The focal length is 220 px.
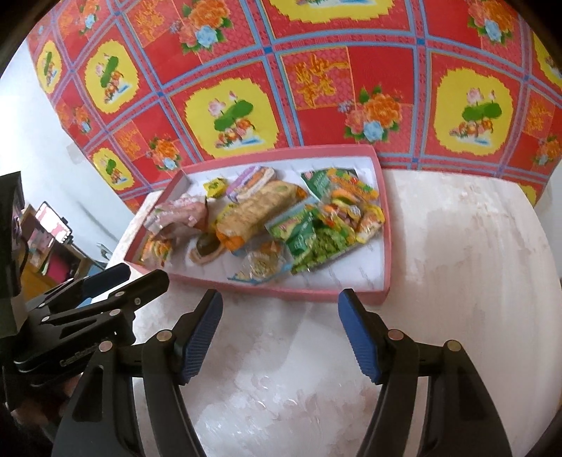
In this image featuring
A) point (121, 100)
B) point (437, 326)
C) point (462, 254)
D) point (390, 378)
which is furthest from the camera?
point (121, 100)

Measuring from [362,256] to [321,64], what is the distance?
0.18 metres

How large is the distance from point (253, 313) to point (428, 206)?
200 mm

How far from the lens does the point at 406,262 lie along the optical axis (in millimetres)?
160

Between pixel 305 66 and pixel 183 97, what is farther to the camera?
pixel 183 97

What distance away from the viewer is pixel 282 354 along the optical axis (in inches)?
5.70

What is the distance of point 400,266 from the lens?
0.16 metres

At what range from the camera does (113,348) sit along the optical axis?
0.06 m

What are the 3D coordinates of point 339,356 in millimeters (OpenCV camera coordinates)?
(41, 86, 133)

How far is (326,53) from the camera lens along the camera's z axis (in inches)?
5.72

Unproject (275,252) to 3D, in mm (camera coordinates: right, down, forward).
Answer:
(-5, 14, 179)

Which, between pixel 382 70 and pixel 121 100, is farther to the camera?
pixel 121 100

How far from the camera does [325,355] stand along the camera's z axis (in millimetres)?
136

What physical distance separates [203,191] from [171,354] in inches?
10.46

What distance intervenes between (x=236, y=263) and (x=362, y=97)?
0.691ft

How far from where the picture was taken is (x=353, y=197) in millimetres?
171

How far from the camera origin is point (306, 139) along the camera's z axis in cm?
23.4

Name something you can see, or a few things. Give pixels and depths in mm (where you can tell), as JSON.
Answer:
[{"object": "pink shallow box", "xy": [385, 246], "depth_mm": 152}, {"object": "stand", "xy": [52, 225]}, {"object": "cracker pack", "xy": [260, 210], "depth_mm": 195}]
